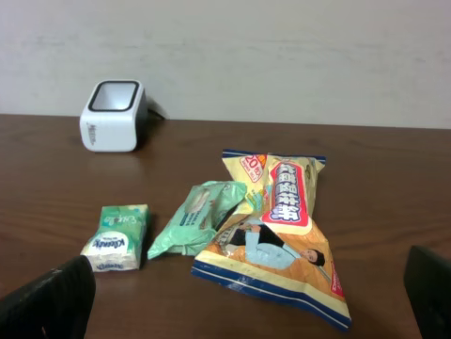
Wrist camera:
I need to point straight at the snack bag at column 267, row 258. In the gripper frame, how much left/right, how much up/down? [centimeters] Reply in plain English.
Go 2.1 centimeters right and 11.0 centimeters down.

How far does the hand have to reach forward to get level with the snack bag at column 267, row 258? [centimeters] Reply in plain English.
13.7 centimeters from the fingertips.

